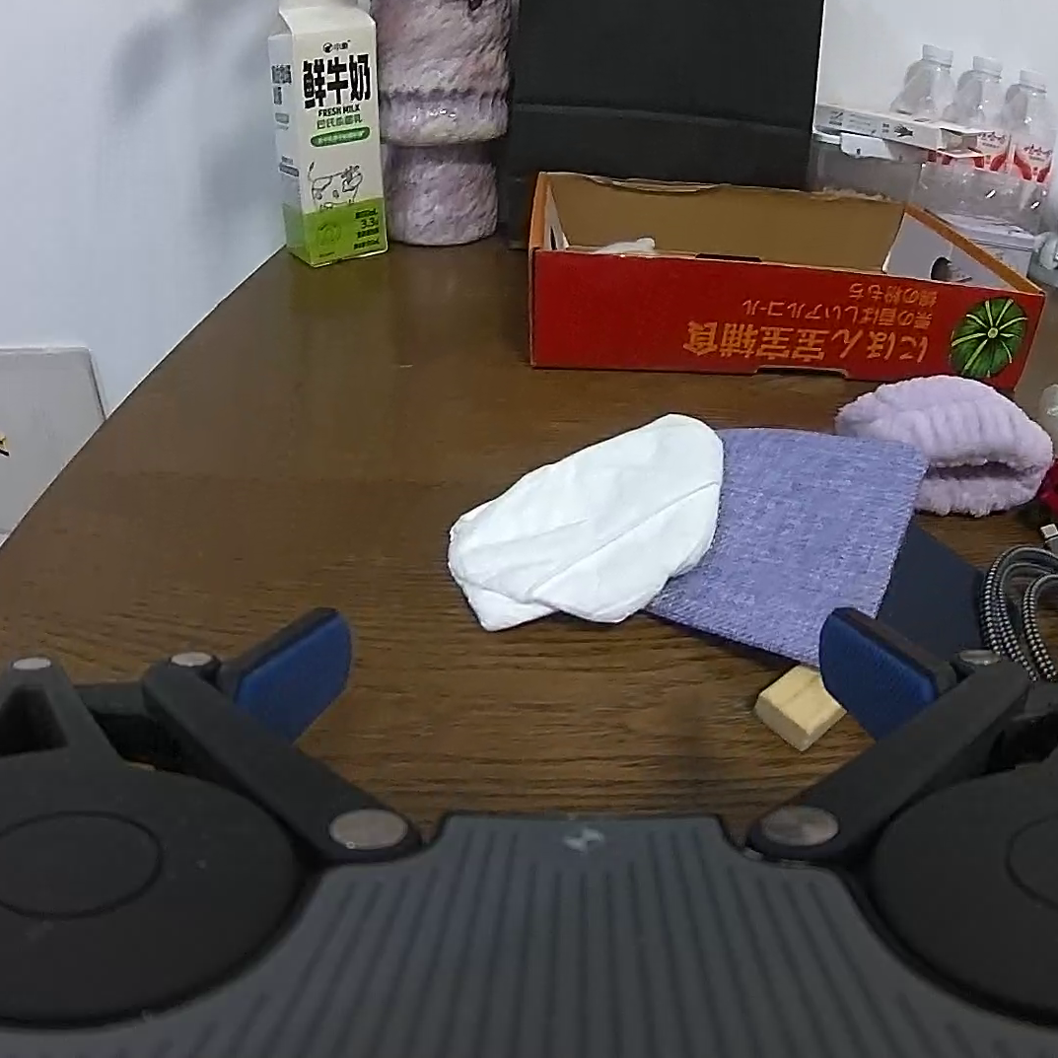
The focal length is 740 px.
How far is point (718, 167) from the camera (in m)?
0.592
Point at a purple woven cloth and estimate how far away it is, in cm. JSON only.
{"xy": [798, 536], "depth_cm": 25.1}
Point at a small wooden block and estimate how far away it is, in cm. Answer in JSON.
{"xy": [800, 709], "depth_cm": 20.9}
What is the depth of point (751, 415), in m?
0.391
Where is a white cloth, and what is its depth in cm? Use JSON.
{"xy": [591, 531], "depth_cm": 26.3}
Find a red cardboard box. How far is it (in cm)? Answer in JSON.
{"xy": [778, 329], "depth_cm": 41.3}
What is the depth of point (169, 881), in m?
0.046
